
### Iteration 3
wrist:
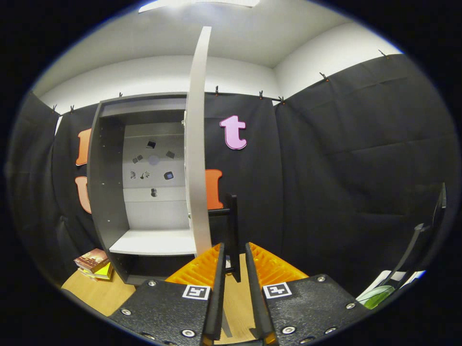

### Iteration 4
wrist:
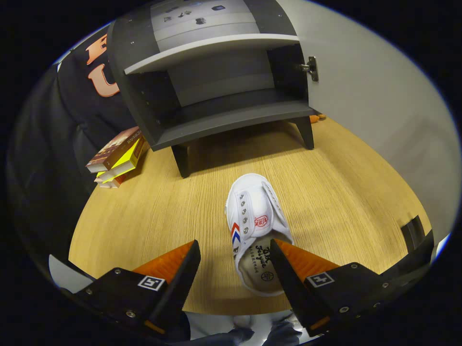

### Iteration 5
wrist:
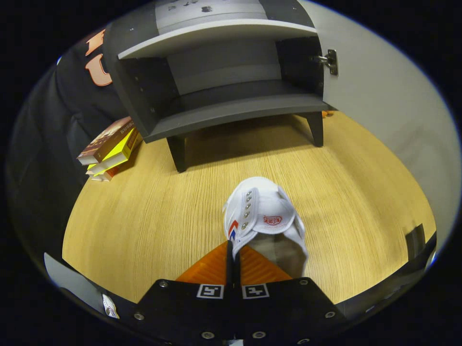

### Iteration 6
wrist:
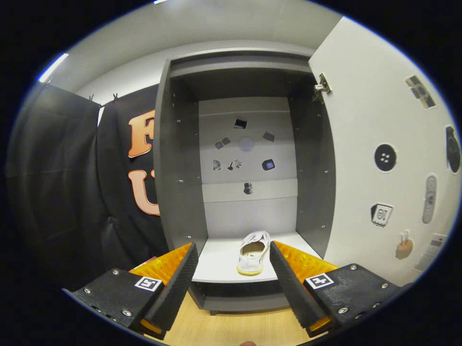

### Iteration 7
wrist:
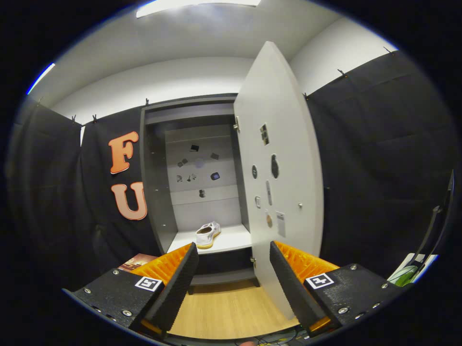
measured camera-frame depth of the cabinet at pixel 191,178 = 77.8 cm
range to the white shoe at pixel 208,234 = 55.3 cm
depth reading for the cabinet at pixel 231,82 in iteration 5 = 42.2 cm
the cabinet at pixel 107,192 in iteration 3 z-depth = 46.3 cm
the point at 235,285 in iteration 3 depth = 48.2 cm
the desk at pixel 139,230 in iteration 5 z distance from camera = 24.3 cm
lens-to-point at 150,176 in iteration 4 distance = 41.8 cm
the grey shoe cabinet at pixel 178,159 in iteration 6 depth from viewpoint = 34.0 cm
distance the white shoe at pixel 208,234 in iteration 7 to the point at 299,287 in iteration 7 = 54.2 cm
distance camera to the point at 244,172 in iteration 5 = 30.2 cm
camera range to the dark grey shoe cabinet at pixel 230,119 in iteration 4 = 29.9 cm
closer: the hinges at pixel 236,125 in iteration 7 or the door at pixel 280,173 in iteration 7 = the door
